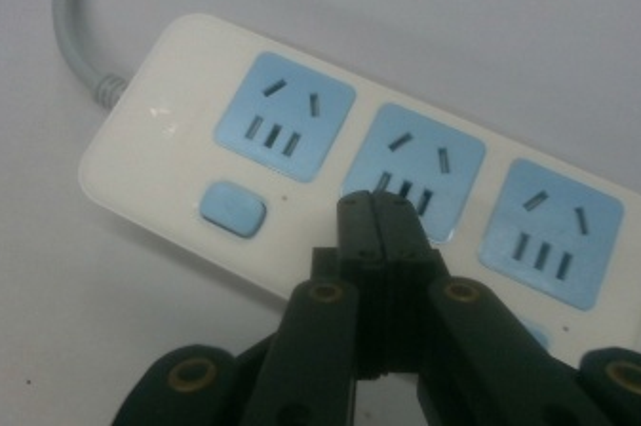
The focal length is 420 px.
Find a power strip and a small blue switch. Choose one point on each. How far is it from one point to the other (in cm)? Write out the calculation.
Power strip: pixel (250, 132), depth ≈ 12.3 cm
Small blue switch: pixel (233, 206), depth ≈ 11.7 cm
Gap across the image ≈ 2.2 cm
Depth gap = 12.3 - 11.7 = 0.6 cm
Total distance = √(gap across the image² + depth gap²) = √(2.2² + 0.6²) = 2.3 cm
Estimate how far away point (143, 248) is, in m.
0.145
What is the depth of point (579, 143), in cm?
15.3
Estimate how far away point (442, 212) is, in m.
0.116
